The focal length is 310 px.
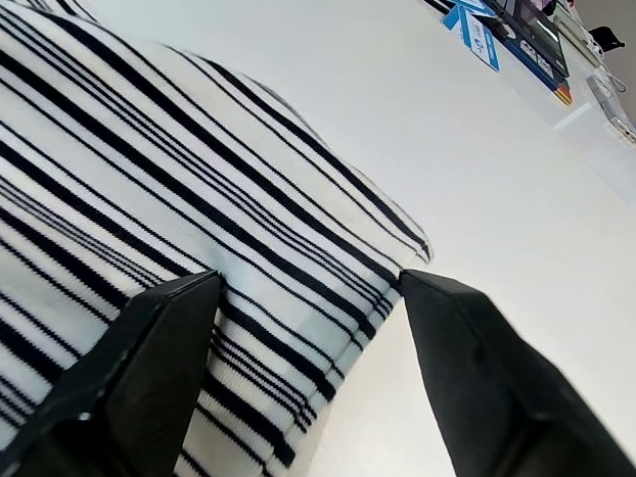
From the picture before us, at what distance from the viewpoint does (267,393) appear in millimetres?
90

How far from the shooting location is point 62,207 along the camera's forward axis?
3.57 inches

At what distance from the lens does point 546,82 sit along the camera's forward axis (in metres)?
0.451

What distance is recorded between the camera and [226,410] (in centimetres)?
8.4

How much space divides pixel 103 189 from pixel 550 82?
0.568 metres

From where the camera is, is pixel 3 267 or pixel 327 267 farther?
pixel 327 267

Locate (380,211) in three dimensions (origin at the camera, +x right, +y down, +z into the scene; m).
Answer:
(0.029, -0.012, 0.145)

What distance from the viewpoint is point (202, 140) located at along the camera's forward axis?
0.123 meters

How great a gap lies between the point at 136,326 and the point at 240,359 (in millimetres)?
38

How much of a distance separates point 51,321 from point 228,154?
0.079 meters

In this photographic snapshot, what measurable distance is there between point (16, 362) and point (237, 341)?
2.05 inches

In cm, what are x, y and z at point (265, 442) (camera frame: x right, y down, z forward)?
(-1.5, 5.8, 8.4)

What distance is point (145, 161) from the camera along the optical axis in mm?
110

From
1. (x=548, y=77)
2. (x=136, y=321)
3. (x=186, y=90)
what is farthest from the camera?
(x=548, y=77)

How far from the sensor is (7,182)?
0.087m

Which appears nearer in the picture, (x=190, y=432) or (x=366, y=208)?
(x=190, y=432)

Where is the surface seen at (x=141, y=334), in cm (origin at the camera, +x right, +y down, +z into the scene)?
(-3.4, 1.9, 5.9)

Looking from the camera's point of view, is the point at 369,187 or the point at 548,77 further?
the point at 548,77

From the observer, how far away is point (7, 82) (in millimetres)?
99

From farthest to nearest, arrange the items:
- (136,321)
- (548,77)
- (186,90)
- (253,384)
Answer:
1. (548,77)
2. (186,90)
3. (253,384)
4. (136,321)

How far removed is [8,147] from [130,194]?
3.4cm

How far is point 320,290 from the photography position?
11.2 centimetres
